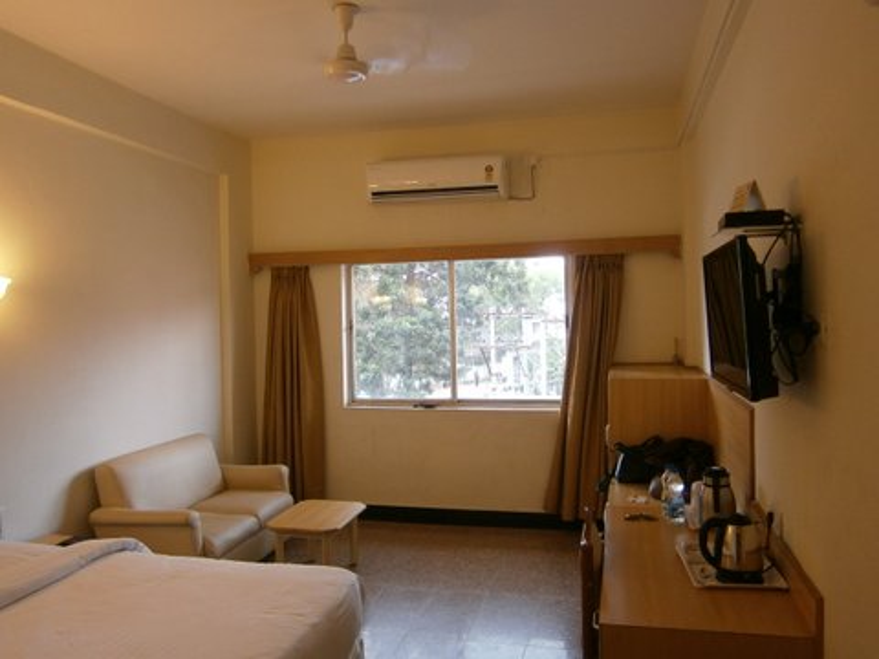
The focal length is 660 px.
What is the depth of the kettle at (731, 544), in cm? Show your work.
Edge pixels: (736, 513), (736, 584)
Physical span ~ 21.0 cm
Apparent span = 584 - 513 = 71 px
Distance from the camera = focal length * physical span / apparent span = 660 * 21.0 / 71 = 195.2 cm
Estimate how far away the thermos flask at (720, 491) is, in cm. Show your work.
Edge pixels: (716, 465), (719, 516)
Physical span ~ 18.3 cm
Apparent span = sqrt((719 - 716)**2 + (516 - 465)**2) = 51 px
Distance from the camera = focal length * physical span / apparent span = 660 * 18.3 / 51 = 236.8 cm
